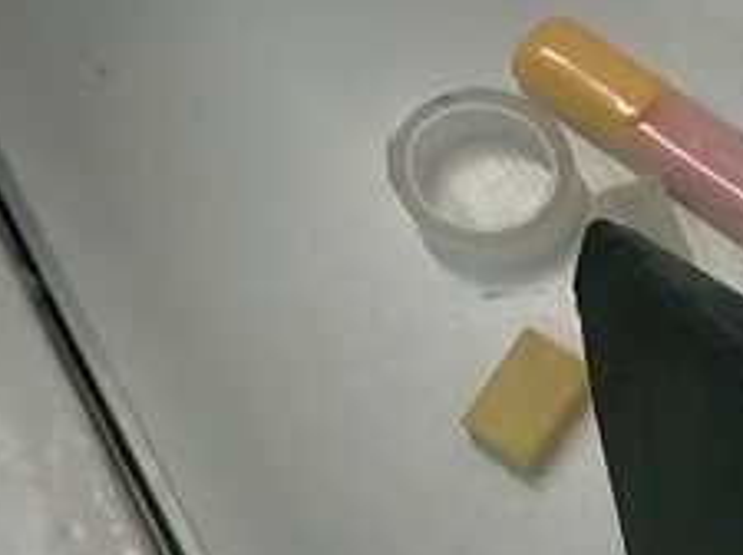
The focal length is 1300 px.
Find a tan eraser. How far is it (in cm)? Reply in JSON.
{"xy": [536, 394], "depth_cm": 34.2}
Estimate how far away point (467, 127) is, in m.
0.388
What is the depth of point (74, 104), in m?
0.452
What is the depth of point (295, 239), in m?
0.399
